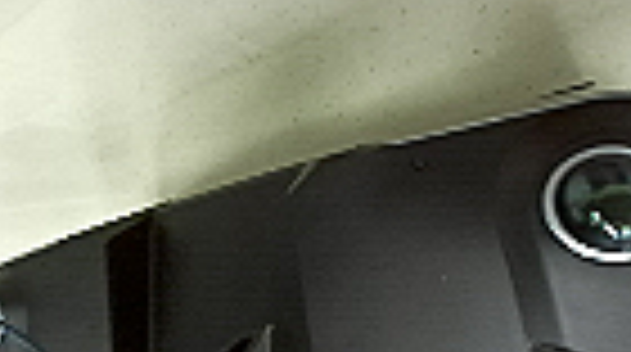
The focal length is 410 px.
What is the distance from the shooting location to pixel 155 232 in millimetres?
393

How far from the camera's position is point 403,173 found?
23.1 centimetres

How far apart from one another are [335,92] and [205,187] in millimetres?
261

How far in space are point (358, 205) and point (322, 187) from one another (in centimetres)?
2.8

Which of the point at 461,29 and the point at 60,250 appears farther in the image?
the point at 461,29

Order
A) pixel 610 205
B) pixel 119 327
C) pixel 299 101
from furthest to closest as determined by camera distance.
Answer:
1. pixel 299 101
2. pixel 119 327
3. pixel 610 205

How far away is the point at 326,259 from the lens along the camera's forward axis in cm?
25.1

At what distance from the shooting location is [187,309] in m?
0.357

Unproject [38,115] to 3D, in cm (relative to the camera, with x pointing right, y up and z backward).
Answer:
(-55.0, 12.2, -83.6)

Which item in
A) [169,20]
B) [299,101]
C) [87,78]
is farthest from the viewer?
[87,78]

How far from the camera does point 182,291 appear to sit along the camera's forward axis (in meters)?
0.363

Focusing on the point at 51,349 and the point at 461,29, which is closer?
the point at 51,349

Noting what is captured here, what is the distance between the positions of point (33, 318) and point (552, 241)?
443 mm

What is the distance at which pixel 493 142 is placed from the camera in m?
0.208

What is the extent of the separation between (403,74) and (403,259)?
0.333 meters

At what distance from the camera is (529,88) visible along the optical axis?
1.444ft

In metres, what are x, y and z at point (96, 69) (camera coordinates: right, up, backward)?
(-0.396, 0.193, -0.758)

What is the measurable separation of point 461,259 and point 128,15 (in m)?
0.723

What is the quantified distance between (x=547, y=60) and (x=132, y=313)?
48.7 centimetres

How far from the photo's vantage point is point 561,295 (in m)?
0.188

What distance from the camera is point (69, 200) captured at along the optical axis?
802mm

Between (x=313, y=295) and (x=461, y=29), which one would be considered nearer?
(x=313, y=295)

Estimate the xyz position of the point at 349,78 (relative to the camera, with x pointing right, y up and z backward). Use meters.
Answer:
(0.045, 0.129, -0.537)
